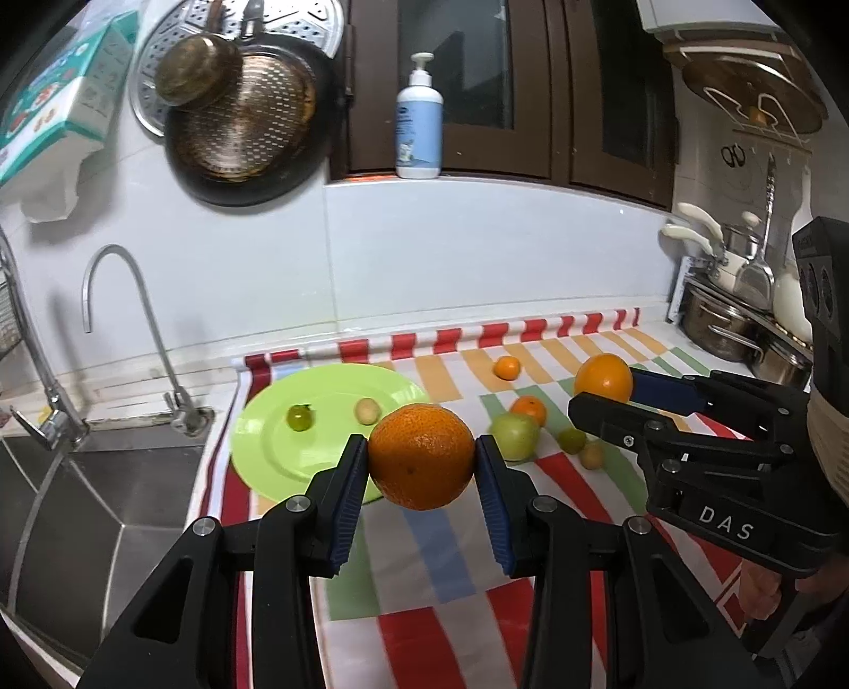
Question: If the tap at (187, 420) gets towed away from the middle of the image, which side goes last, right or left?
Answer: right

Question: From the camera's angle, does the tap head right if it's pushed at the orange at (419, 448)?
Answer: yes

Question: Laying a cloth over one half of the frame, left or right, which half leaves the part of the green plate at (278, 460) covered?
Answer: left

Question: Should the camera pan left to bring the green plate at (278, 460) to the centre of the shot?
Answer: yes

